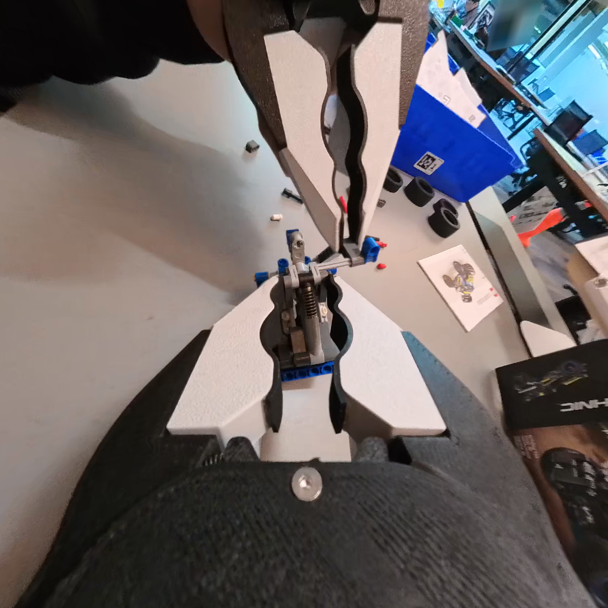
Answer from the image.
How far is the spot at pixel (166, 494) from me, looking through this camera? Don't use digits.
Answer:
Forty-nine millimetres.
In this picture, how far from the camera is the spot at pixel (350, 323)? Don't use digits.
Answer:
Ninety-seven millimetres.
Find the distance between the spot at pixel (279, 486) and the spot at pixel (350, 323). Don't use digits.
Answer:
Fifty-nine millimetres.
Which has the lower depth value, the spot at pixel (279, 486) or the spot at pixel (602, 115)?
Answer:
The spot at pixel (279, 486).
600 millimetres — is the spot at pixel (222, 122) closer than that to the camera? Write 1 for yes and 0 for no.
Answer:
1
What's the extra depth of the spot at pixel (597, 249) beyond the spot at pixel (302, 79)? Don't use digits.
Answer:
One hundred ninety-seven millimetres.
